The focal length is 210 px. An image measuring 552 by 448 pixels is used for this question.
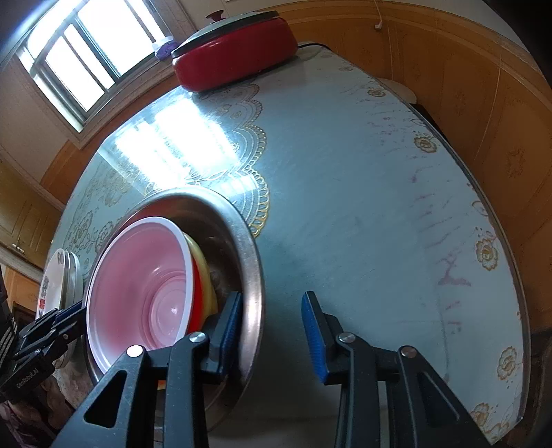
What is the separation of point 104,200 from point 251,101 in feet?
1.141

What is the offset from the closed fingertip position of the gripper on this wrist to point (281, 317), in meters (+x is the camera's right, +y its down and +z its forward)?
(0.005, 0.016, 0.010)

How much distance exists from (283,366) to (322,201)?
0.130 m

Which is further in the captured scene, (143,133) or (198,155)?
(143,133)

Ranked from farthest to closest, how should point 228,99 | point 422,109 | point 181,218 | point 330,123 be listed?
point 422,109
point 228,99
point 330,123
point 181,218

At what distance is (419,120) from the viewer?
181mm

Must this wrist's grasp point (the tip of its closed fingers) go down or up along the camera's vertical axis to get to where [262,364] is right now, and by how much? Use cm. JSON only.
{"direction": "down", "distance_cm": 4.8}

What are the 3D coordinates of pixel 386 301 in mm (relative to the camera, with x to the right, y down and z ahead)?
(75, 40, 121)

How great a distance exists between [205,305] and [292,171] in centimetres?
14.7

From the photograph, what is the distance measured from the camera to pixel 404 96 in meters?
0.844

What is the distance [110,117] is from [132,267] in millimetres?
1723

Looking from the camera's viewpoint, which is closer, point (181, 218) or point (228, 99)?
point (181, 218)

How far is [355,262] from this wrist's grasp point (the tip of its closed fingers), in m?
0.062

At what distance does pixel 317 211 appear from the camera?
16.8cm

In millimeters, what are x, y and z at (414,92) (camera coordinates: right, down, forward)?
(876, -918, 839)

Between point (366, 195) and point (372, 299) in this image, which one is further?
point (366, 195)

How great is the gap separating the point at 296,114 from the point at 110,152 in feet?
2.061

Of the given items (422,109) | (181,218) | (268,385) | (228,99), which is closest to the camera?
(268,385)

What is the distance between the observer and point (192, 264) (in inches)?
4.18

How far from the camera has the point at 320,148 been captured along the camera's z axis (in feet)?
0.657

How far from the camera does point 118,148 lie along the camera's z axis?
0.472 meters

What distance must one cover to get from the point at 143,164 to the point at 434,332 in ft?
1.533

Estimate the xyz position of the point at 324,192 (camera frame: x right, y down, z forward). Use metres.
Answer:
(0.045, -0.041, 0.174)

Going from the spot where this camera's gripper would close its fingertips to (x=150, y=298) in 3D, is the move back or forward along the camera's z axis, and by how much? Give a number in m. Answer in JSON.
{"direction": "forward", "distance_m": 0.024}

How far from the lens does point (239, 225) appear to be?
113 millimetres

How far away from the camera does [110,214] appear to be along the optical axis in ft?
0.964

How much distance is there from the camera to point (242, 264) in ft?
0.340
